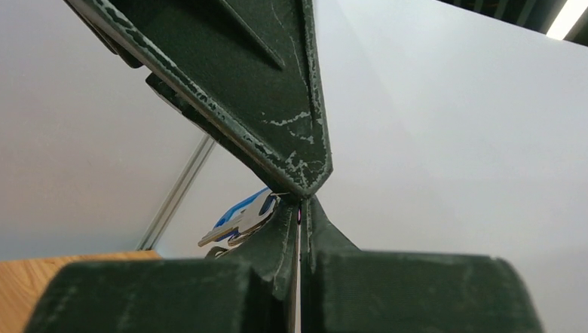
Prompt: Depth reading at the spot at pixel (574,110)? (in centimetres)
Response: 63.4 cm

Prompt: Tell me if the spot at pixel (111,322) is beyond 1 cm from the camera. Return a boolean.
Response: True

Prompt: Which is farther out, the spot at pixel (395,116) or the spot at pixel (247,36)?
Response: The spot at pixel (395,116)

Prompt: quick q: the spot at pixel (179,44) under 3.8 cm from the cam? Return a boolean.
Response: False

